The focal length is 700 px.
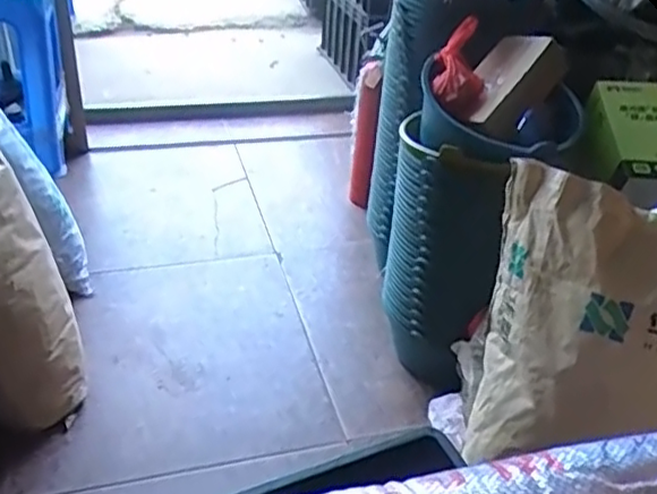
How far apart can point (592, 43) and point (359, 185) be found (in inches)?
30.79

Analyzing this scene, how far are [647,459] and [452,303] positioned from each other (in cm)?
96.5

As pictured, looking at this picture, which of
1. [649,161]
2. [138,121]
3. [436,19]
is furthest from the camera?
[138,121]

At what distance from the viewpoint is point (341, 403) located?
1.456m

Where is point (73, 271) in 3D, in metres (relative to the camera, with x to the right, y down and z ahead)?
(-0.590, 0.056, 1.607)

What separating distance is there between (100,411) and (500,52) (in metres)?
1.026

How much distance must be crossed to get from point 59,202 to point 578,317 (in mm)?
1159

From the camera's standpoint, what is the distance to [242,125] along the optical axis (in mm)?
2606

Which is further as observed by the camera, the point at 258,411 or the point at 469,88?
the point at 258,411

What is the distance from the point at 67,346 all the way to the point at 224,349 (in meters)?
0.346

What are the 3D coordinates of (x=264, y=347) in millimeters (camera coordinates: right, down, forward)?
(-141, 220, 1530)

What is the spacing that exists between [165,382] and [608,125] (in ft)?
3.220

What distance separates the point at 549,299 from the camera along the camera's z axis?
90.7cm

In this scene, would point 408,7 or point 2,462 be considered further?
point 408,7

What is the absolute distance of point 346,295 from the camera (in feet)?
5.801

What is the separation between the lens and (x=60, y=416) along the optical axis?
51.06 inches

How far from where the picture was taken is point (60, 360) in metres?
1.286

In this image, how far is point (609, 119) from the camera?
49.14 inches

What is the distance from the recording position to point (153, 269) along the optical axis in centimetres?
178.7

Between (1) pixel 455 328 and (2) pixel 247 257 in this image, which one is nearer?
(1) pixel 455 328

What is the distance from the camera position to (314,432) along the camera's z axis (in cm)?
139.9

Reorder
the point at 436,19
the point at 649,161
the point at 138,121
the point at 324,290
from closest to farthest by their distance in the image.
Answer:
the point at 649,161, the point at 436,19, the point at 324,290, the point at 138,121

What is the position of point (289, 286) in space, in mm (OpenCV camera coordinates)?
(-97, 97, 1727)
